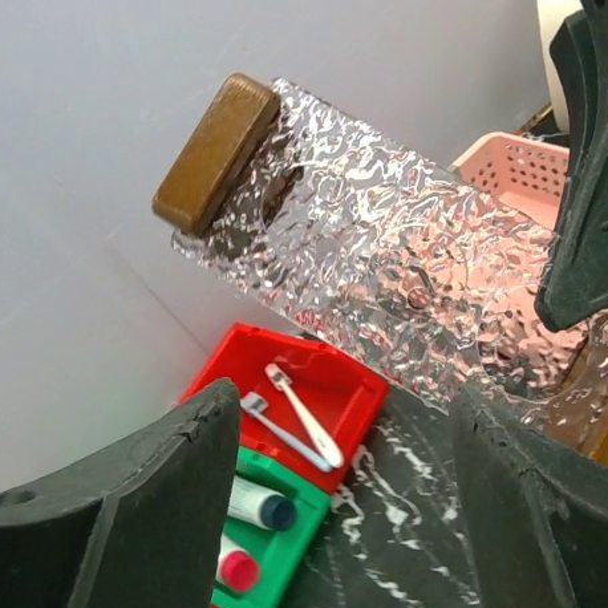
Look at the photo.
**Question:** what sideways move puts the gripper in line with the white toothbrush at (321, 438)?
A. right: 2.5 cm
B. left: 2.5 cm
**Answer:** B

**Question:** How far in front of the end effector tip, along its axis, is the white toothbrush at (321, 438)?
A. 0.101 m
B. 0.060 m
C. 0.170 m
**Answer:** C

